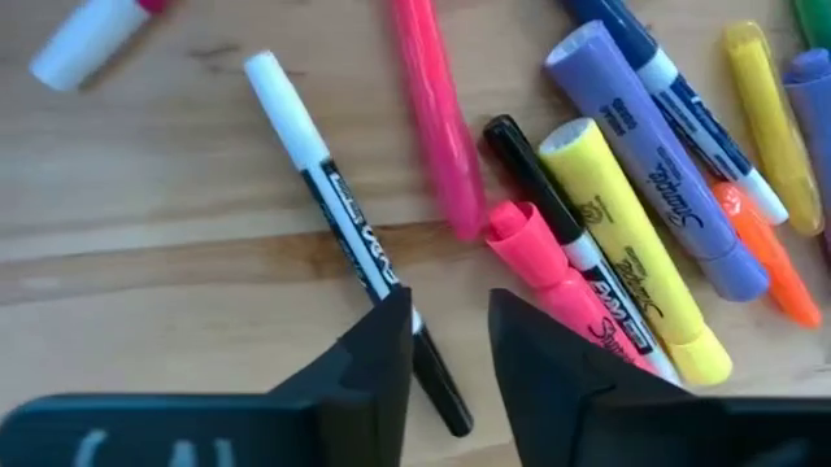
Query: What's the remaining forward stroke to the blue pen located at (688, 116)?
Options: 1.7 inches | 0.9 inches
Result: 1.7 inches
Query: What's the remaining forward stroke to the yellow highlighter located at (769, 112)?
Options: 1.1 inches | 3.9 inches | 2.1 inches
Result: 2.1 inches
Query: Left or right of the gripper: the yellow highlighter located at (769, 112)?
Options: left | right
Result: right
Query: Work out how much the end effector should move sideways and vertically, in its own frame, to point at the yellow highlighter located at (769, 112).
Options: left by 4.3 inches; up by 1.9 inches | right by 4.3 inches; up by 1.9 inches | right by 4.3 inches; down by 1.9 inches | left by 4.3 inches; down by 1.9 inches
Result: right by 4.3 inches; up by 1.9 inches
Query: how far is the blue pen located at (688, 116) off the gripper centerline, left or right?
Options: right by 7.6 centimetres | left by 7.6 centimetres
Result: right by 7.6 centimetres
